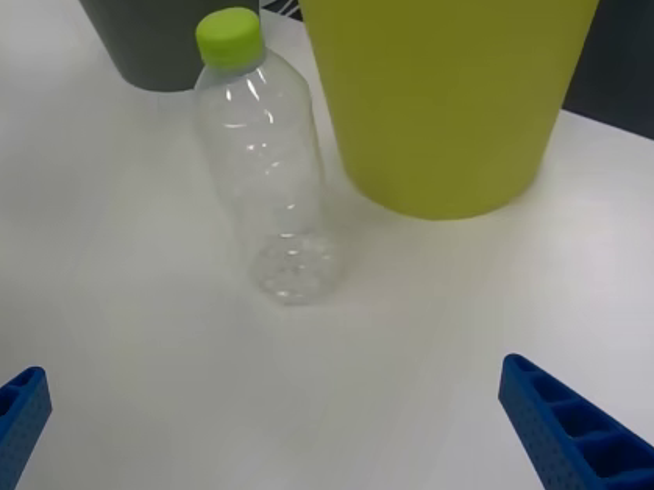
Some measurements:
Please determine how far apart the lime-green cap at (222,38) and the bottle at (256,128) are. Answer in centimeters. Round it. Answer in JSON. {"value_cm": 5}
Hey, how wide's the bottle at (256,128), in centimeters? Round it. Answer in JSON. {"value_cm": 6}
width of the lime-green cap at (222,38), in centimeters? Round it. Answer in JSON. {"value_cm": 3}
